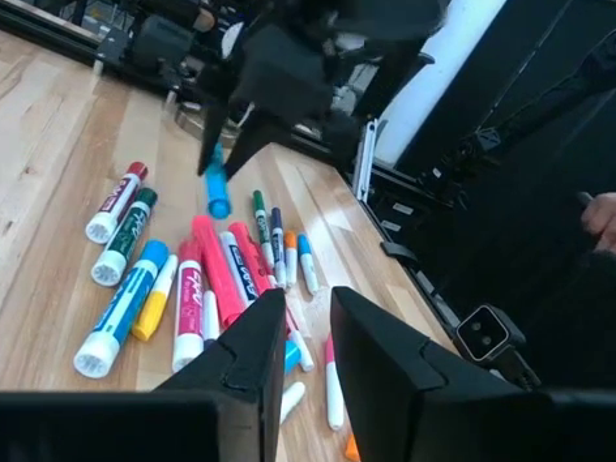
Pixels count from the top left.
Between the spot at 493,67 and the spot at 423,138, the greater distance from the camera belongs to the spot at 423,138.
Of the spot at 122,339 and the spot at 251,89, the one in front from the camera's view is the spot at 122,339.
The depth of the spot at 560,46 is 232.7 centimeters.
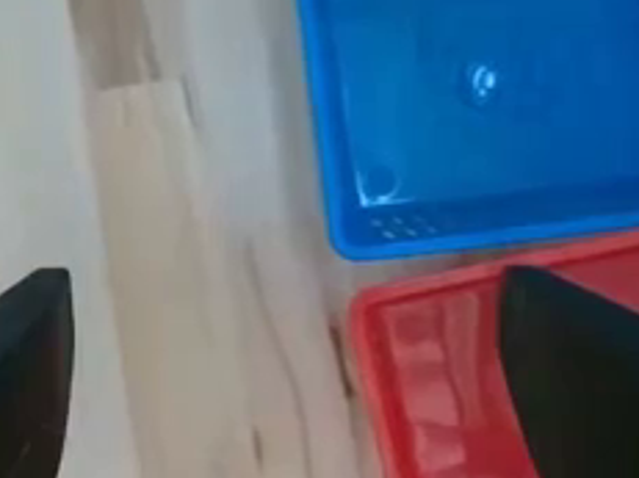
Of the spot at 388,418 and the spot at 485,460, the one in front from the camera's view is the spot at 388,418.
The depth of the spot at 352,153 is 33.3 centimeters.
